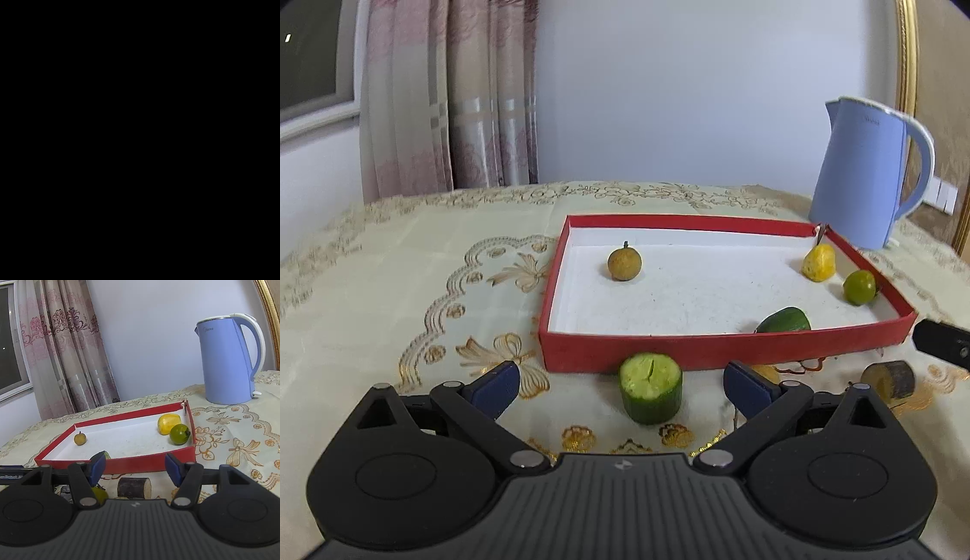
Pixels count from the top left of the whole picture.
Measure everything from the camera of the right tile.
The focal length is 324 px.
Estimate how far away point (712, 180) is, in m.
1.10
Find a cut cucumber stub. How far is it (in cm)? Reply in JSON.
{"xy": [651, 387], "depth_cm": 15.7}
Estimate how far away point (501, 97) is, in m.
0.87
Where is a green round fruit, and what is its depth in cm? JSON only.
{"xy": [859, 287], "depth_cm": 25.6}
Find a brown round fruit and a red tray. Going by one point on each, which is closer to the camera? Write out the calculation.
Brown round fruit: at (623, 264), depth ≈ 27.6 cm
Red tray: at (711, 351), depth ≈ 19.1 cm
Compare the depths: 19.1 < 27.6
Answer: red tray
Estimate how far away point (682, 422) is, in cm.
17.3
